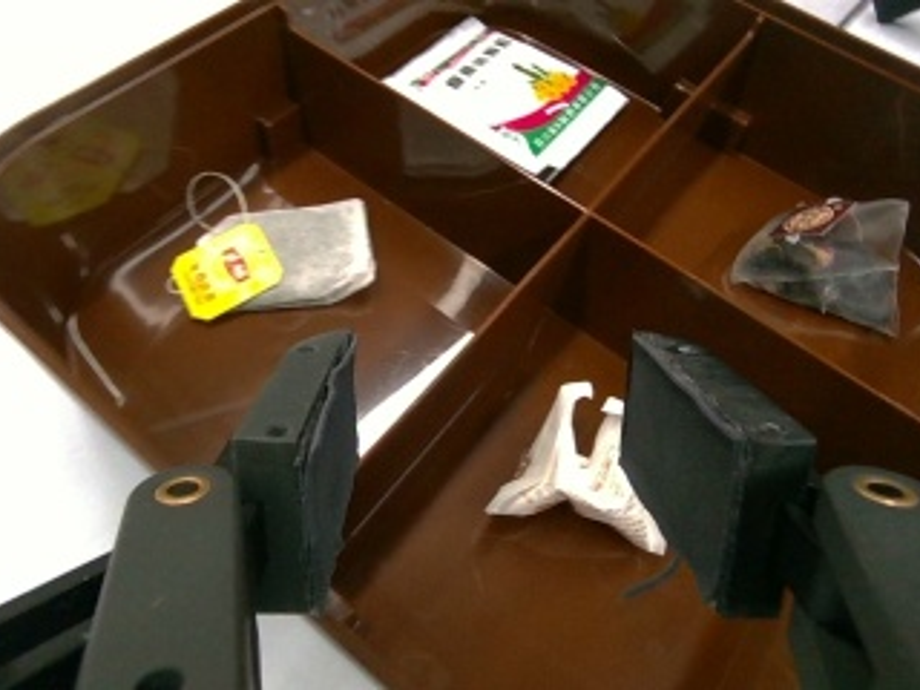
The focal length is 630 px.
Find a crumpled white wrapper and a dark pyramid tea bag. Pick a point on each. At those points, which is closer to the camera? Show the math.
Crumpled white wrapper: pixel (576, 467), depth: about 15.8 cm
Dark pyramid tea bag: pixel (840, 260), depth: about 21.1 cm
Depths: 15.8 < 21.1
Closer: crumpled white wrapper
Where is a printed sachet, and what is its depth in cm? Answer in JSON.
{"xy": [507, 93], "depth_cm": 25.9}
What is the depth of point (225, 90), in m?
0.21
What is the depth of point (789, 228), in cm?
21.2
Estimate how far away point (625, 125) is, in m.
0.27
